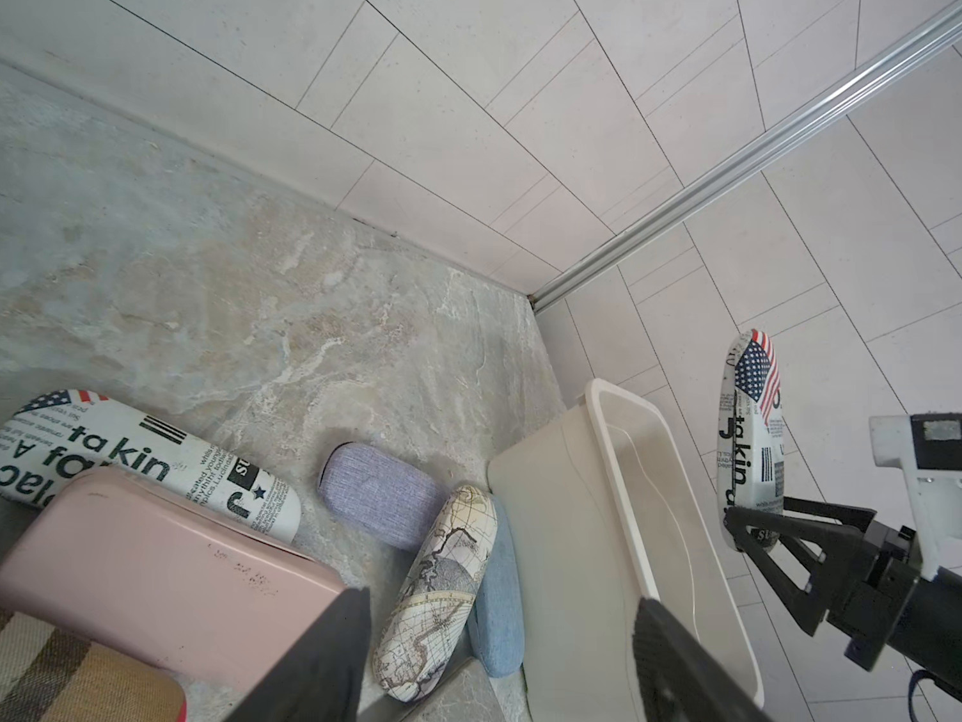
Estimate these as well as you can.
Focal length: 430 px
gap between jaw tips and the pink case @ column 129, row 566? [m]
0.224 meters
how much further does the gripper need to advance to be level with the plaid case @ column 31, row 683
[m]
0.036 meters
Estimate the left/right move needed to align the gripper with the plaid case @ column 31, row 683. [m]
left: 0.192 meters
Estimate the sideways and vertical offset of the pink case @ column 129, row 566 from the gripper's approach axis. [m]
left: 0.186 meters, then down: 0.093 meters
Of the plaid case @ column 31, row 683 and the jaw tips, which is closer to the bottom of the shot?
the plaid case @ column 31, row 683
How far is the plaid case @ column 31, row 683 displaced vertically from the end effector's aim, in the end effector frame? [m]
down: 0.099 meters
